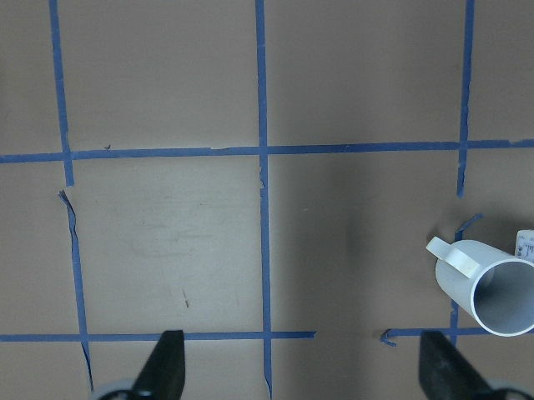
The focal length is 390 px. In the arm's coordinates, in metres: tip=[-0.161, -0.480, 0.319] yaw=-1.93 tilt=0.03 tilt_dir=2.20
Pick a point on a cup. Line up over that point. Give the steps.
Cup: at (490, 282)
Where the gripper would land: (284, 213)
Offset right in the picture ≈ 0.256 m
Offset up in the picture ≈ -0.087 m
Picture right, in the arm's axes = (cos(yaw), sin(yaw)) = (cos(-1.93), sin(-1.93)) = (-0.352, -0.936)
Picture up, in the arm's axes = (-sin(yaw), cos(yaw)) = (0.936, -0.352)
Move = offset right × picture right + offset up × picture up = 0.256 × (-0.352, -0.936) + (-0.087) × (0.936, -0.352) = (-0.172, -0.209) m
New position = tip + move = (-0.161, -0.480) + (-0.172, -0.209) = (-0.333, -0.689) m
Distance to move = √((-0.172)² + (-0.209)²) = 0.271 m
Lined up before moving (within 0.02 m)? 0.271 ≥ 0.02, so no
